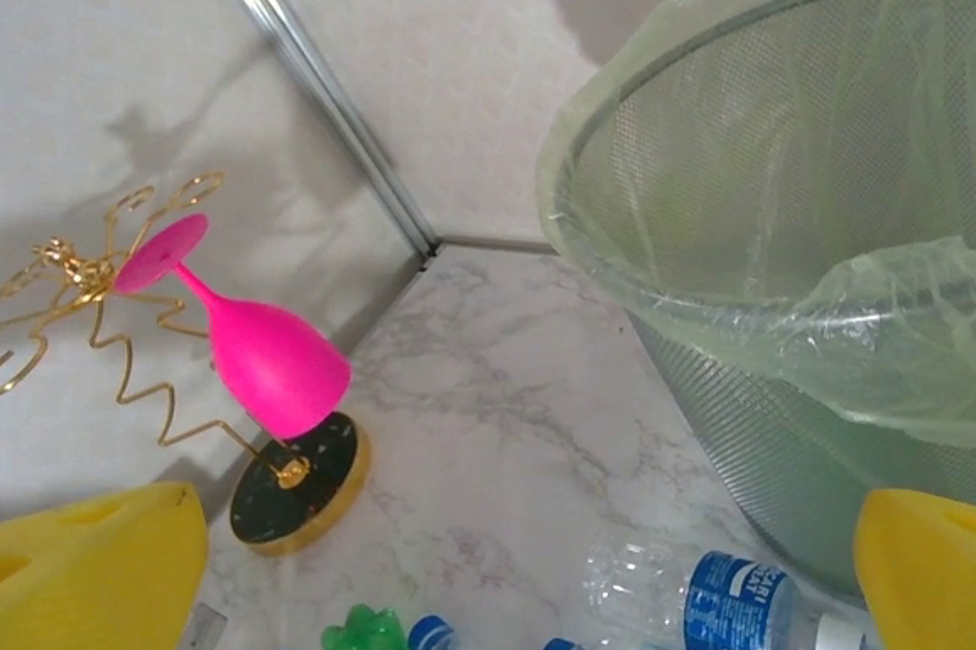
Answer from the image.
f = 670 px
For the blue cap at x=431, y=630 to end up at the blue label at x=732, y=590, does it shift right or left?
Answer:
right
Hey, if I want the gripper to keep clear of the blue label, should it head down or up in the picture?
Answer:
up
